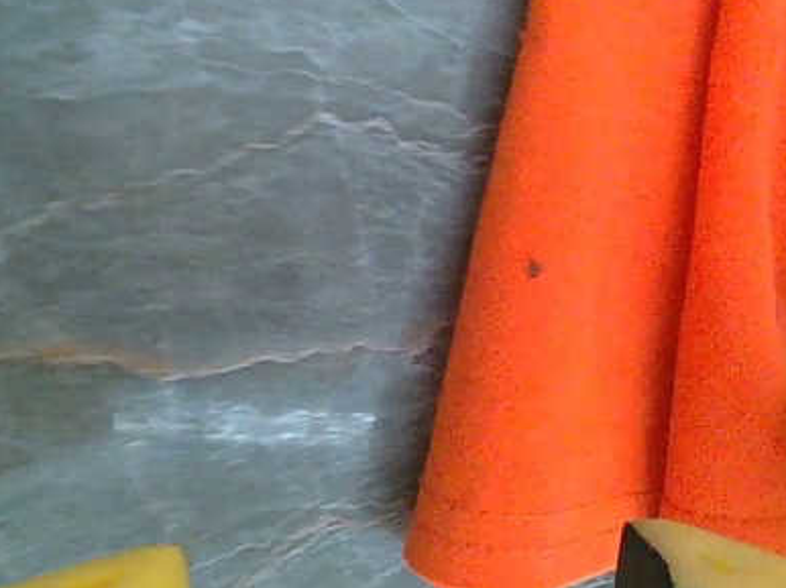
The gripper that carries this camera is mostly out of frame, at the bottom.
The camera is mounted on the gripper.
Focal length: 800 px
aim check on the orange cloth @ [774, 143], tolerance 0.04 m No
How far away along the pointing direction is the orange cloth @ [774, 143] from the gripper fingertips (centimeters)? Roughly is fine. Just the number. 8
